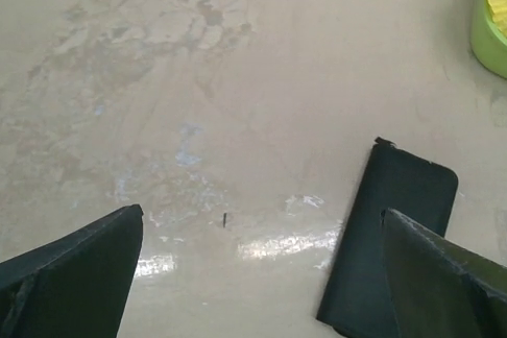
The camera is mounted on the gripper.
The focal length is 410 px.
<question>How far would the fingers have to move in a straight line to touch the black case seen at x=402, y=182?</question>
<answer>370 mm</answer>
